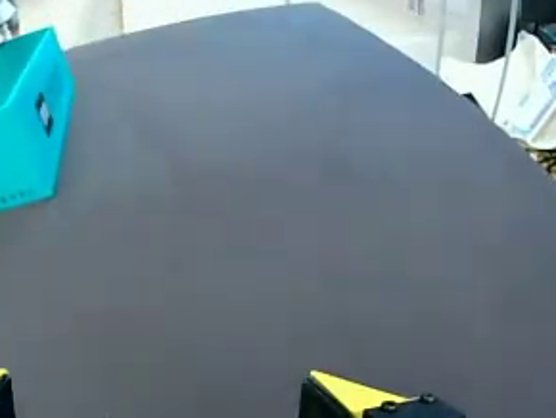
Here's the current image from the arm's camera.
**Question:** Distance from camera to the spot at (252, 188): does it exceed 200 mm? Return JSON.
**Answer:** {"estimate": true}

**Question:** Distance from camera to the spot at (261, 261): does it exceed 210 mm? Return JSON.
**Answer:** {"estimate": true}

**Question:** Distance from camera to the spot at (332, 110): does it exceed 1000 mm? Return JSON.
**Answer:** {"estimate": false}

